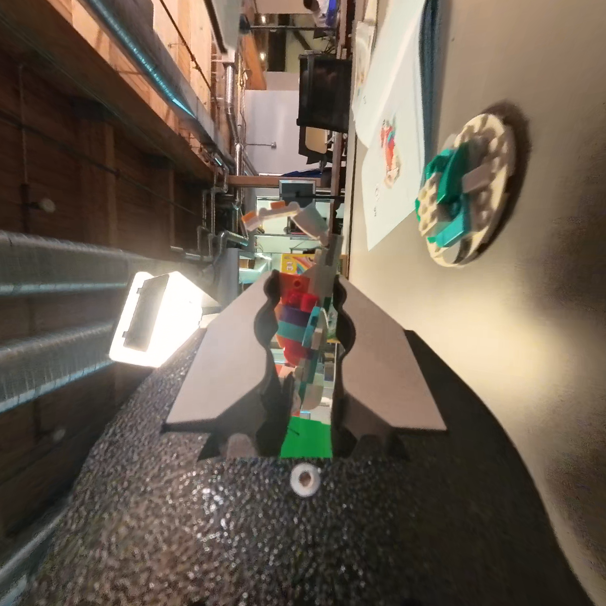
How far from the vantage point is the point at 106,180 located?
2799mm

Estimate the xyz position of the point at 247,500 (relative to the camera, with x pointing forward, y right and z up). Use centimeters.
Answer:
(4.7, -1.0, -3.6)

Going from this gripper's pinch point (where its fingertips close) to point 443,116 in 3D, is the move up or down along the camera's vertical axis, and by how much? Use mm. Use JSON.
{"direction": "up", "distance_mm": 90}

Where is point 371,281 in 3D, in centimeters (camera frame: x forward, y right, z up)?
(30.4, 8.2, 2.6)

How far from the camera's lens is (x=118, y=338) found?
0.540 m

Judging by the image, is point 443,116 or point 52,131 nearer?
point 443,116

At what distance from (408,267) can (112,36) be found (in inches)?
146.63

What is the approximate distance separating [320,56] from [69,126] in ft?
8.869

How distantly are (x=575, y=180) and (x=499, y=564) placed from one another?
0.296 feet

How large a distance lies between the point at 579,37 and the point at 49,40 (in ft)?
11.102

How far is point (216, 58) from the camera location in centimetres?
499.2

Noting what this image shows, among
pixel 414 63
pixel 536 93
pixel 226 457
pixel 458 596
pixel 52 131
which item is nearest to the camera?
pixel 458 596

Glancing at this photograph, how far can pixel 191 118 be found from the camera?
359.5 centimetres

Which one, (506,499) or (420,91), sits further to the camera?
(420,91)

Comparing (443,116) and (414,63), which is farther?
(414,63)

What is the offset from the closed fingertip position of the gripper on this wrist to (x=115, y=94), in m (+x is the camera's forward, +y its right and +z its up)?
(2.427, -1.901, 2.103)

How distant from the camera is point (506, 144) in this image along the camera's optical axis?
90mm

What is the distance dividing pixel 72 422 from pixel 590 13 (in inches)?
150.99

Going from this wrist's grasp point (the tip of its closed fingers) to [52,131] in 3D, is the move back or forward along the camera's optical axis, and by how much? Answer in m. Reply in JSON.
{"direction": "forward", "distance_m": 2.331}

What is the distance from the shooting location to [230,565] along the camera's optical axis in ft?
0.130

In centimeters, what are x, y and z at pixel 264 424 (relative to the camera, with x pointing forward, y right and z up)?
(8.5, -1.3, -4.1)

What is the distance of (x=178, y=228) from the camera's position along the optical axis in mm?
4523

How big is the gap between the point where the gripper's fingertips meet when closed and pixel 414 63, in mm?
160

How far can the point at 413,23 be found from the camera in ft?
0.609

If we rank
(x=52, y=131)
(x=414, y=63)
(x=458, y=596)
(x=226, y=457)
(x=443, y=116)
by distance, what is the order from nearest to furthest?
(x=458, y=596) → (x=226, y=457) → (x=443, y=116) → (x=414, y=63) → (x=52, y=131)

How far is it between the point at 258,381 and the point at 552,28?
0.457 ft

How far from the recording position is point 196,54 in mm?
4641
